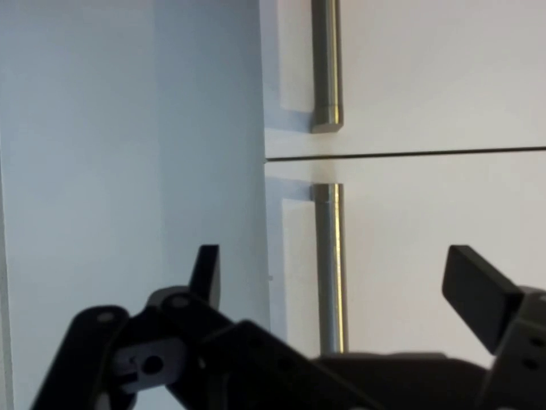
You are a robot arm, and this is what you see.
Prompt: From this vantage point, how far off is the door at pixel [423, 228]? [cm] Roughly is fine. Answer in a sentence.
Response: The door at pixel [423, 228] is at a depth of 27 cm.

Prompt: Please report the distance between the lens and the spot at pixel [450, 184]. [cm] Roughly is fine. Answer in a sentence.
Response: The distance from the camera to the spot at pixel [450, 184] is 27 cm.

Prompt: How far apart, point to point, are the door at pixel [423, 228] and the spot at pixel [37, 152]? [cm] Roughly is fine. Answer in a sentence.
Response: A straight line from the door at pixel [423, 228] to the spot at pixel [37, 152] would be 53 cm long.

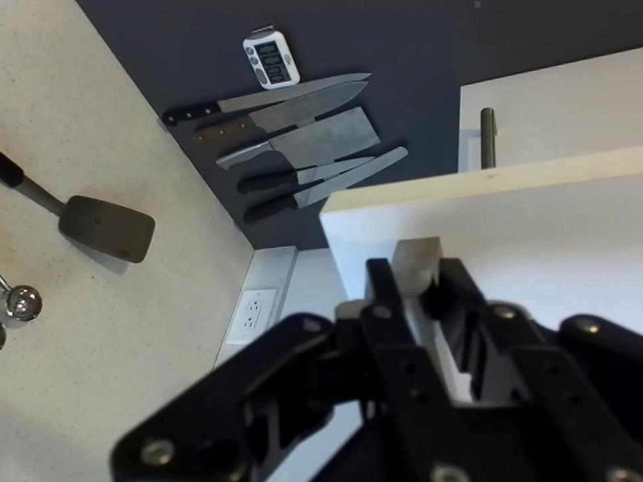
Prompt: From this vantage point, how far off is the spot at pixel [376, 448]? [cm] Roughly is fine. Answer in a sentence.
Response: The spot at pixel [376, 448] is at a depth of 9 cm.

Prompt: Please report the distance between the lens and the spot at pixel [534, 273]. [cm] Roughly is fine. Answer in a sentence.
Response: The distance from the camera to the spot at pixel [534, 273] is 19 cm.

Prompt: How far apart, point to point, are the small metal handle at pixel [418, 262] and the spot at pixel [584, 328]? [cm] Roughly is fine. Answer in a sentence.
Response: A straight line from the small metal handle at pixel [418, 262] to the spot at pixel [584, 328] would be 7 cm long.

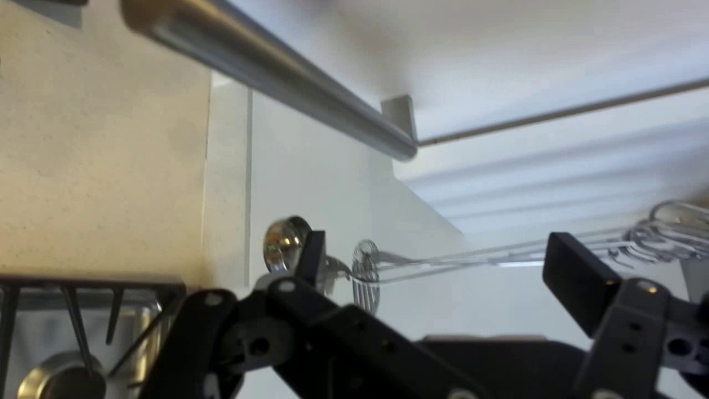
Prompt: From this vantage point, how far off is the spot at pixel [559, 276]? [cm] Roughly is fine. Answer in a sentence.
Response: The spot at pixel [559, 276] is at a depth of 15 cm.

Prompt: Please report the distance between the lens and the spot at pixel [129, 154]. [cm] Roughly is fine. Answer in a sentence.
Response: The distance from the camera to the spot at pixel [129, 154] is 66 cm.

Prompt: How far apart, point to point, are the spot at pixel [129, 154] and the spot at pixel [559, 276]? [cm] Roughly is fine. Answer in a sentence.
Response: A straight line from the spot at pixel [129, 154] to the spot at pixel [559, 276] would be 68 cm long.

